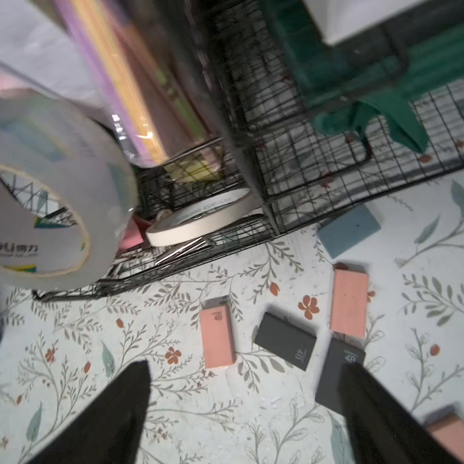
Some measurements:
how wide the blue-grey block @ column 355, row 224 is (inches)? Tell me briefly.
Around 1.0 inches across.

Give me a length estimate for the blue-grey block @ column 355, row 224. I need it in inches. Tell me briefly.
Roughly 1.8 inches at its longest.

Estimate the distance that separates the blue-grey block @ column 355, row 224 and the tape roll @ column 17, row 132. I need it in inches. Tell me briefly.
approx 8.8 inches

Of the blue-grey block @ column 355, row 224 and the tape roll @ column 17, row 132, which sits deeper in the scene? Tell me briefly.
It's the blue-grey block.

